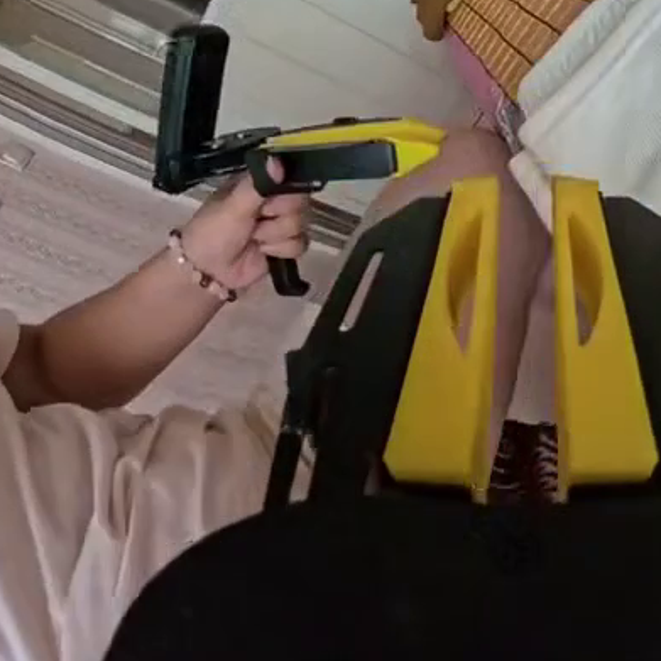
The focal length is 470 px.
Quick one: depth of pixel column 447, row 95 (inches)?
Its depth is about 52.7 inches.
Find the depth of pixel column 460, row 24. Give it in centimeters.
The depth is 56.1 centimeters.
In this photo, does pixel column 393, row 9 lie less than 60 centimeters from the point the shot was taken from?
No
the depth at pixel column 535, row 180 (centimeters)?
The camera is 26.9 centimeters from pixel column 535, row 180.
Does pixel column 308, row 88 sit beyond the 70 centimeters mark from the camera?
Yes
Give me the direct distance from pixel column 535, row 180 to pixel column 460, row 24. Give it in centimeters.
~44.7 centimeters
